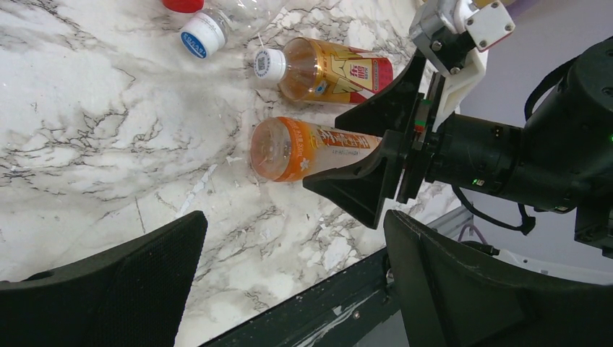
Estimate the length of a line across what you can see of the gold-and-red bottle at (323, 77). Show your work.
Actual size ≈ 6.0 cm
Endpoints: (321, 102), (326, 42)
Apparent size = √((326 − 321)² + (102 − 42)²) = 60 px
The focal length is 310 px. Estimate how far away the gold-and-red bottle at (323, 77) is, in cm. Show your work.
Depth = focal length × actual size / apparent size = 310 × 6.0 / 60 = 31.0 cm
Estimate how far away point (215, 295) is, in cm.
31.2
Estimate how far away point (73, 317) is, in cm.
6.3
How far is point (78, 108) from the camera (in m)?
0.227
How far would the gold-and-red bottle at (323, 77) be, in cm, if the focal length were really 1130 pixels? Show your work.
Depth = focal length × actual size / apparent size = 1130 × 6.0 / 60 = 113.0 cm
